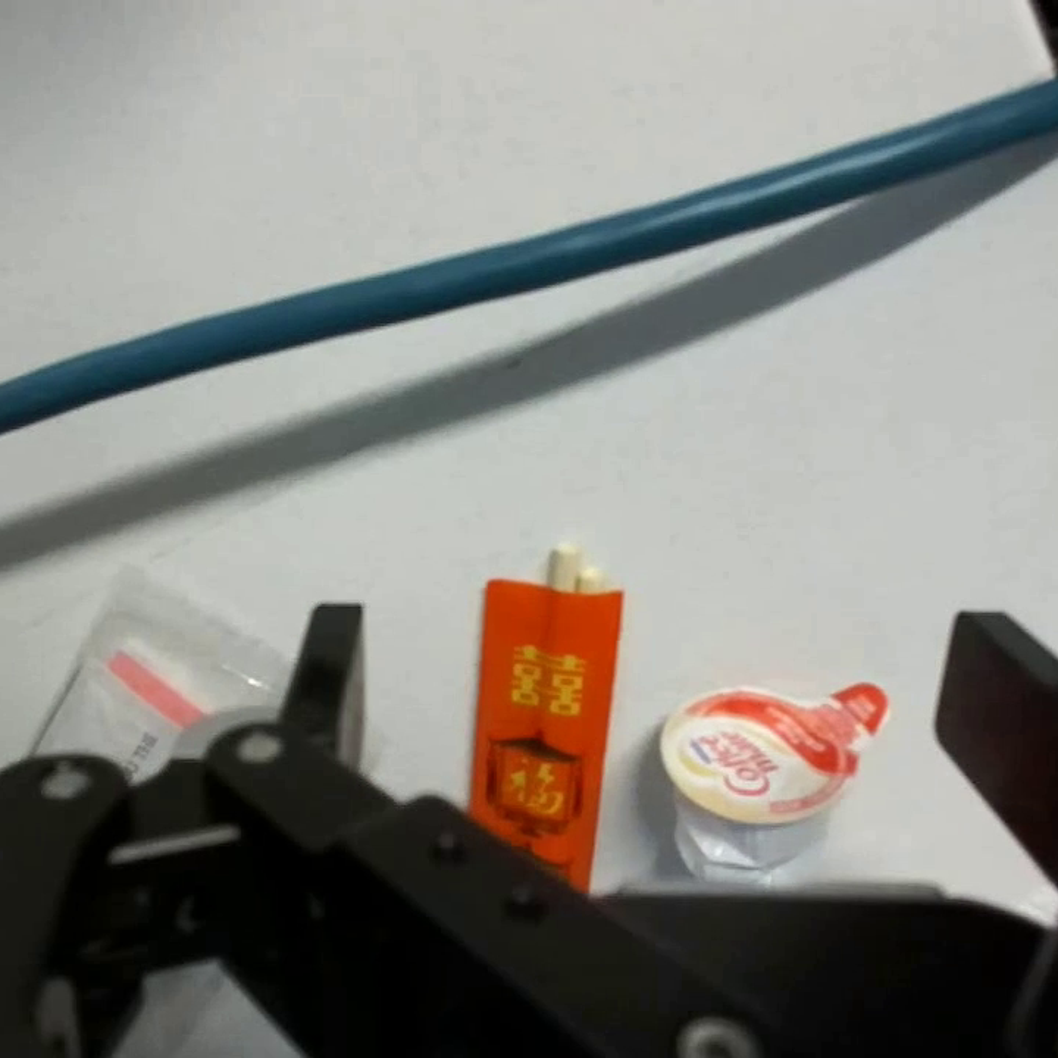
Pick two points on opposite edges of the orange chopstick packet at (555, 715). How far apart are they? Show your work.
Real size ≈ 2.8 cm
Edge pixels: (477, 707), (610, 721)
Apparent size = √((610 - 477)² + (721 - 707)²) = 134 px
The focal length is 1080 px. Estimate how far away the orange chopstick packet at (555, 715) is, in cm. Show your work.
Depth = focal length · real size / apparent size = 1080 · 2.8 / 134 = 22.6 cm
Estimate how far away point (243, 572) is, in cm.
22.5
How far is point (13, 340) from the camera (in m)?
0.214
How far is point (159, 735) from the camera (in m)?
0.234
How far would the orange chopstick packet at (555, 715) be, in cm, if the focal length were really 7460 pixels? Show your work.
Depth = focal length · real size / apparent size = 7460 · 2.8 / 134 = 155.9 cm
